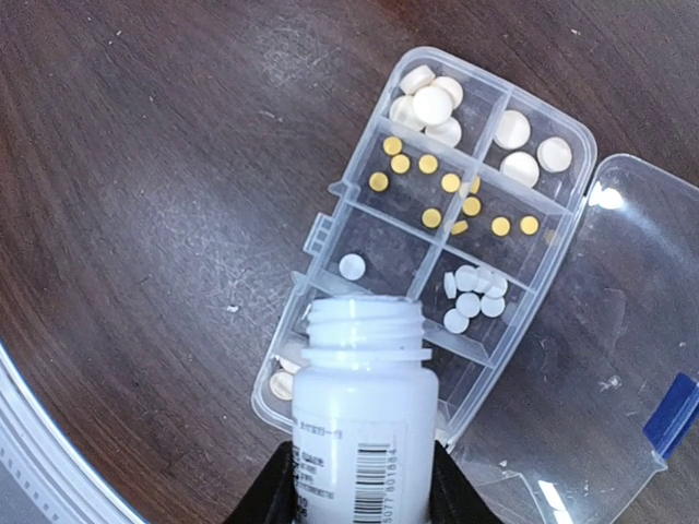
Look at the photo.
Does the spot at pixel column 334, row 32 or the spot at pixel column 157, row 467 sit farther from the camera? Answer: The spot at pixel column 157, row 467
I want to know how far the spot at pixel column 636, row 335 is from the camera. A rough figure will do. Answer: Approximately 0.11 meters
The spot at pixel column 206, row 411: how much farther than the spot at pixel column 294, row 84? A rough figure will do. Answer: Approximately 0.02 meters
